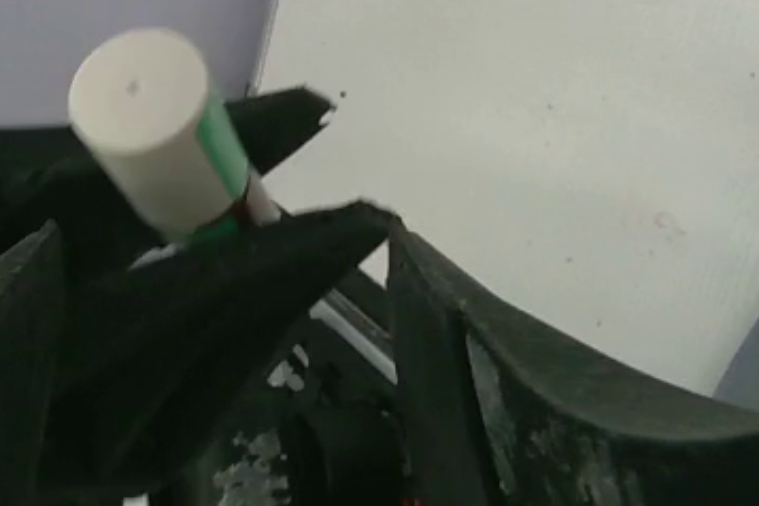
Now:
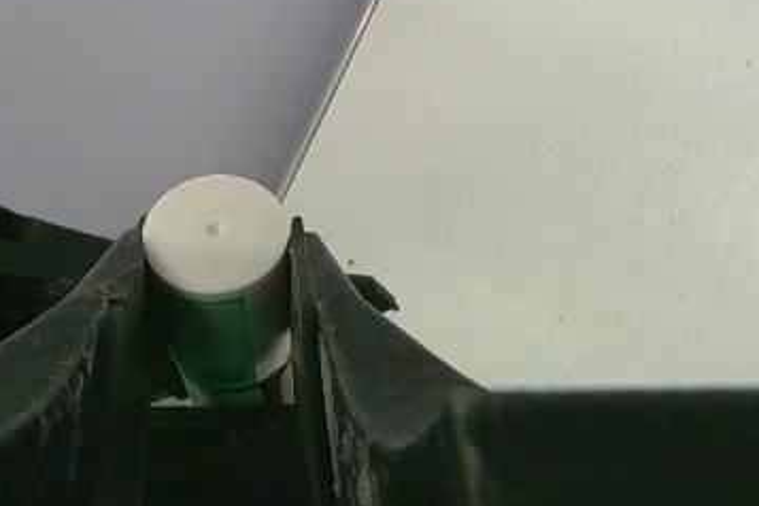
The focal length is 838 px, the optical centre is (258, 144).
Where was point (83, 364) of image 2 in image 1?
on the gripper
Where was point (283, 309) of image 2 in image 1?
moved
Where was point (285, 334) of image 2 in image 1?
moved
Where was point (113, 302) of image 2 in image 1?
on the gripper
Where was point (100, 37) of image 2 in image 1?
out of view
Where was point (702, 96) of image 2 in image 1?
out of view
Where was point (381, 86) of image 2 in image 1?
out of view
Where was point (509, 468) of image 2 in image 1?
on the gripper
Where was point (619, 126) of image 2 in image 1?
out of view
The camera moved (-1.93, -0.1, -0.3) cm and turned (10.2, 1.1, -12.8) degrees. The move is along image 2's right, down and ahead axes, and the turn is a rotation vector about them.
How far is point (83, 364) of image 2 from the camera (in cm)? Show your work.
In image 1: it moves with the camera, so can't triangulate
Depth ≈ 8.9 cm
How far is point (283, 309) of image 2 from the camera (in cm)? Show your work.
In image 1: it moved, so can't triangulate
Depth ≈ 13.7 cm
